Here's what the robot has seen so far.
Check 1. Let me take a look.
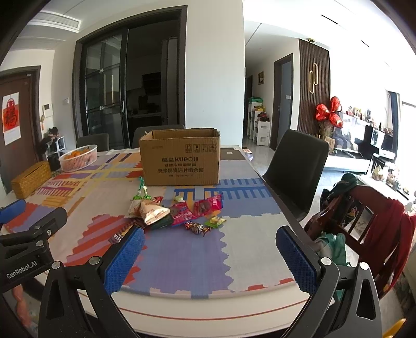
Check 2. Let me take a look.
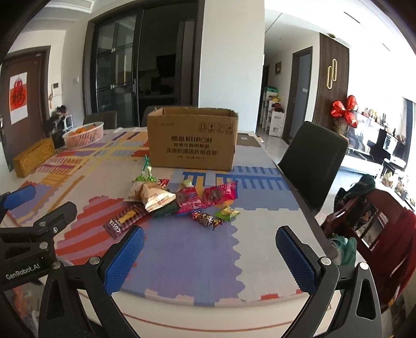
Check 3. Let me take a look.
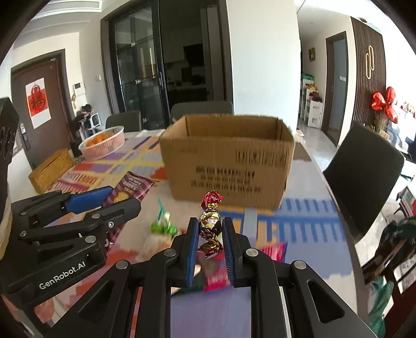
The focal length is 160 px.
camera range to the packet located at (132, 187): 14.3 cm
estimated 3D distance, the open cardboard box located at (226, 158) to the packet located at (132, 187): 15.9 cm
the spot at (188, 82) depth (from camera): 314.4 cm
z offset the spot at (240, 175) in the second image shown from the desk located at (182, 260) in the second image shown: 21.7 cm
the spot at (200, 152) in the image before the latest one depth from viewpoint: 41.2 cm
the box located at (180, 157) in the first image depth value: 44.3 cm
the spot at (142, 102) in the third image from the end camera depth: 332.6 cm
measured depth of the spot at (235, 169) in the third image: 26.6 cm
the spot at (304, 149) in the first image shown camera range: 74.2 cm
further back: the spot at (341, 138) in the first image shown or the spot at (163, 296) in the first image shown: the spot at (341, 138) in the first image shown
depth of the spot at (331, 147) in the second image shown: 58.5 cm
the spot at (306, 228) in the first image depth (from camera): 40.0 cm
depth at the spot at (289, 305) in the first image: 16.2 cm
